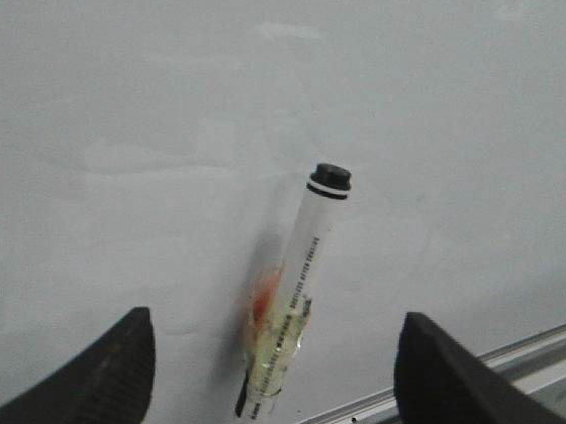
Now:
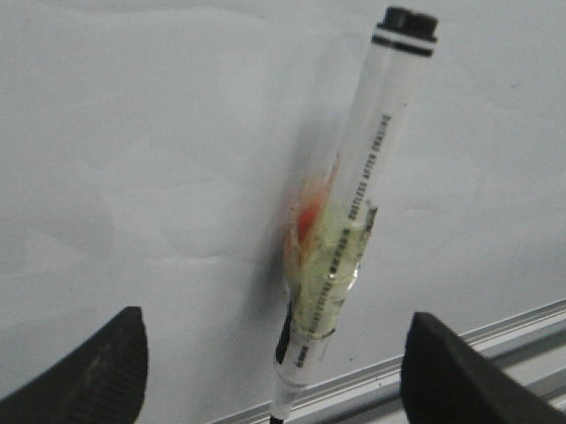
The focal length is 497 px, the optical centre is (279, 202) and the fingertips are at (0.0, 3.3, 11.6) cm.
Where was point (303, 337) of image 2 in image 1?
[256, 396]
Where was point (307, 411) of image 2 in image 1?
out of view
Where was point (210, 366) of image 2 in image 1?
[183, 420]
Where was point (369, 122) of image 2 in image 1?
[304, 241]
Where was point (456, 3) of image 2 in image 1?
[371, 148]
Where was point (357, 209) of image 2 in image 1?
[296, 301]
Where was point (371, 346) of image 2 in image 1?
[315, 400]
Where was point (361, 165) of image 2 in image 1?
[299, 270]
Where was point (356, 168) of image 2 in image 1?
[295, 272]
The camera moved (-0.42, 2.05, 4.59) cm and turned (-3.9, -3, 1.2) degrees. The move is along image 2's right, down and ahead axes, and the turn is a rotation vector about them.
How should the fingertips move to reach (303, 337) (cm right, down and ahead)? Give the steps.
In image 1: (256, 396)
Lens distortion: small
Corrected for the turn = (256, 396) rotated by (3.9, 3, -1.2) degrees = (286, 358)
Parallax in y = 358 − 337 = 21 px
Pixels from centre = 358 − 202 = 156 px
Depth = (focal length × move down − pixels from centre × move ahead) ÷ parallax = (497 × 2.05 − 156 × 4.59) ÷ 21 = (1018.85 − 716.04) ÷ 21 = 302.81 ÷ 21 = 14.4 cm
Right of the camera = (x − centre x) × depth ÷ focal length = (303 − 279) × 14.4 ÷ 497 = 0.7 cm
Down from the camera = (y − centre y) × depth ÷ focal length = (337 − 202) × 14.4 ÷ 497 = 3.9 cm
From the fingertips = (right, down, depth) − fingertips = (0.7, 3.9, 14.4) − (0.0, 3.3, 11.6) = (0.7, 0.6, 2.8) cm
Between the fingers? no
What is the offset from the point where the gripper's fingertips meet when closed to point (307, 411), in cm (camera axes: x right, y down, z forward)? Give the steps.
In image 1: out of view, so can't triangulate
Depth by eye ≈ 18.5 cm
Right of the camera = (x − centre x) × depth ÷ focal length = (307 − 279) × 18.5 ÷ 497 = 1.0 cm
Down from the camera = (y − centre y) × depth ÷ focal length = (411 − 202) × 18.5 ÷ 497 = 7.8 cm
From the fingertips = (right, down, depth) − fingertips = (1.0, 7.8, 18.5) − (0.0, 3.3, 11.6) = (1.0, 4.5, 6.9) cm
Between the fingers? no
